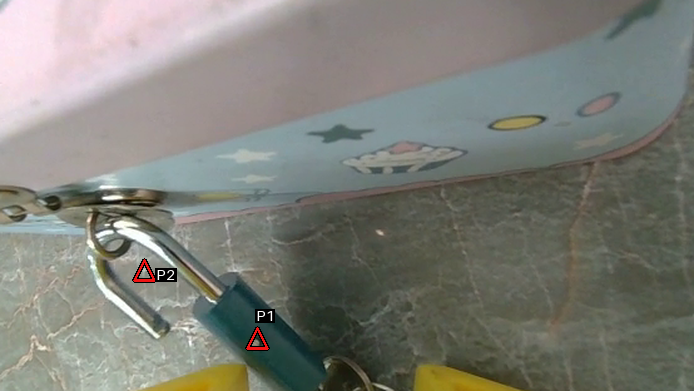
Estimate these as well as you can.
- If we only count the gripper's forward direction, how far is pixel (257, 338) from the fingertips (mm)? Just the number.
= 6
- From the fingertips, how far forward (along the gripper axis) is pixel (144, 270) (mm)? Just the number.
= 54
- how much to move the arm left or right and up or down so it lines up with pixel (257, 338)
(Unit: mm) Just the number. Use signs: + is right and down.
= (-15, -7)
